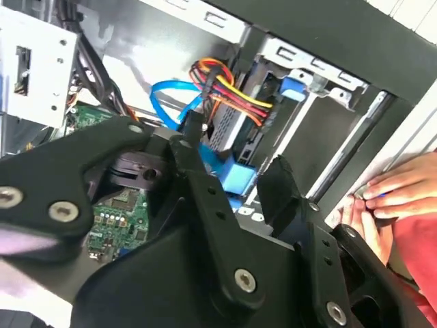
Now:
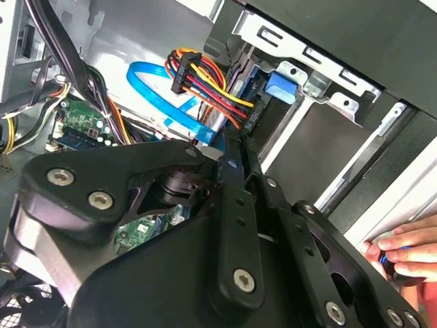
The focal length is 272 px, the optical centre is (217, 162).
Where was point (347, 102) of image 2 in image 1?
[342, 94]
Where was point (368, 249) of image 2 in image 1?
[354, 202]
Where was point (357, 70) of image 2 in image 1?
[351, 72]
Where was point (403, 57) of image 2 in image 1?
[384, 60]
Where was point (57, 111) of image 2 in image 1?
[68, 117]
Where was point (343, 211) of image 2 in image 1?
[344, 177]
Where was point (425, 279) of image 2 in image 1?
[397, 218]
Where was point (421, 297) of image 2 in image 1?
[393, 234]
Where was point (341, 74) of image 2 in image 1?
[339, 76]
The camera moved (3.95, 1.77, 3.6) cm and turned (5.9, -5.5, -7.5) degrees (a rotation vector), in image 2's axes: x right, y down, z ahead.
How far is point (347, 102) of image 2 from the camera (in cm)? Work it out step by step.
In image 1: (342, 94)
Lens distortion: small
With the camera's turn undone = (342, 94) rotated by (-5.9, 5.5, 7.5) degrees = (379, 139)
Parallax in y = 139 - 102 = 37 px
Pixels from centre = 139 - 162 = -23 px
Depth = (focal length * move down - pixels from centre * move ahead) / parallax = (272 * 1.77 - (-23) * 3.6) / 37 = (481.44 - (-82.8)) / 37 = 564.24 / 37 = 15.2 cm
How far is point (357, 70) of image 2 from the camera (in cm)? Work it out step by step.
In image 1: (351, 72)
Lens distortion: small
With the camera's turn undone = (351, 72) rotated by (-5.9, 5.5, 7.5) degrees = (390, 118)
Parallax in y = 118 - 70 = 48 px
Pixels from centre = 118 - 162 = -44 px
Depth = (focal length * move down - pixels from centre * move ahead) / parallax = (272 * 1.77 - (-44) * 3.6) / 48 = (481.44 - (-158.4)) / 48 = 639.84 / 48 = 13.3 cm
